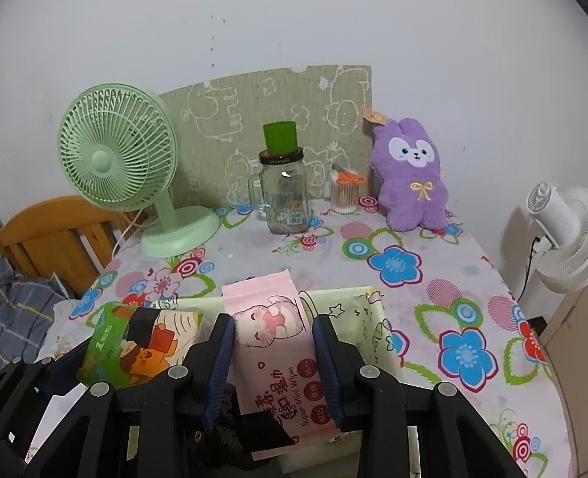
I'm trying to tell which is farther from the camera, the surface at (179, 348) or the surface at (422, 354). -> the surface at (422, 354)
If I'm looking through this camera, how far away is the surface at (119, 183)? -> 0.318 metres
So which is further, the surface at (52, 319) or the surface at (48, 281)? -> the surface at (48, 281)
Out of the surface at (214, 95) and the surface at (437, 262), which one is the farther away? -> the surface at (214, 95)
